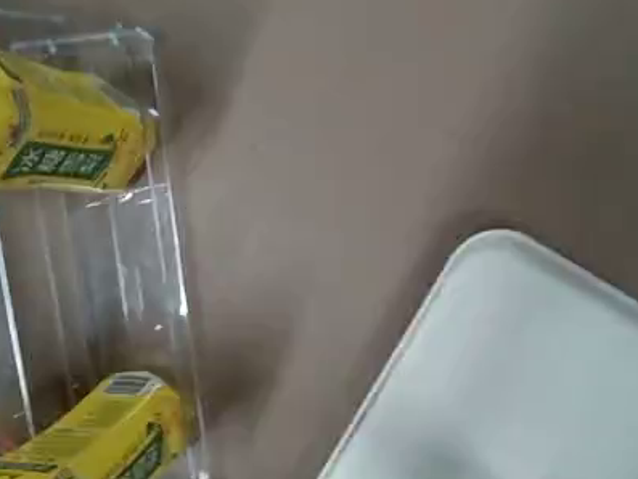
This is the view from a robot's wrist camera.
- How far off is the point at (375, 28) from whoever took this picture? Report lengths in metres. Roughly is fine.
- 0.40 metres.
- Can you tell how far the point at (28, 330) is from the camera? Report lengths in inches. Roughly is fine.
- 17 inches.
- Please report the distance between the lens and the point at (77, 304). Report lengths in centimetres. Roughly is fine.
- 44 centimetres.
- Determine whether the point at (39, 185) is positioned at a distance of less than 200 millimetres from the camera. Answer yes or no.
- No.
